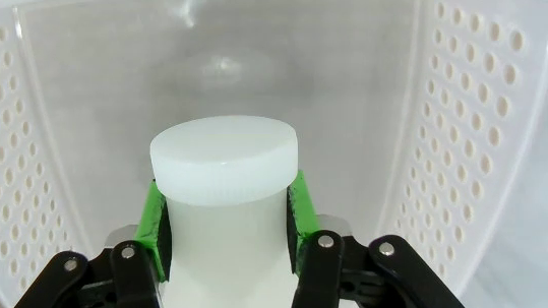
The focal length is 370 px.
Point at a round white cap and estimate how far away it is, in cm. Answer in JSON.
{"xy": [221, 161], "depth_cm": 11.8}
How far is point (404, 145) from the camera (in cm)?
17.5
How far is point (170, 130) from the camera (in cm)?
14.0
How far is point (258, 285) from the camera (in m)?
0.128
